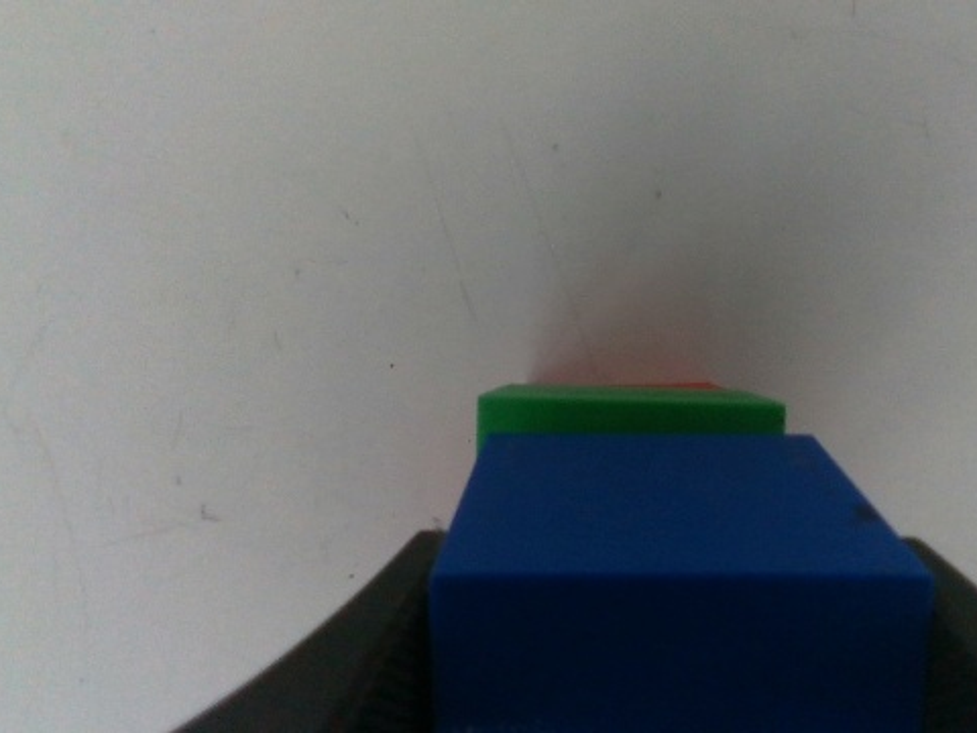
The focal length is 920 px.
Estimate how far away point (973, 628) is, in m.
0.091
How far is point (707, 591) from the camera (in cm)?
11.2
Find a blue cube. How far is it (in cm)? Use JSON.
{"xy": [682, 589], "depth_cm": 11.1}
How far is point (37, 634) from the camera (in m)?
0.248
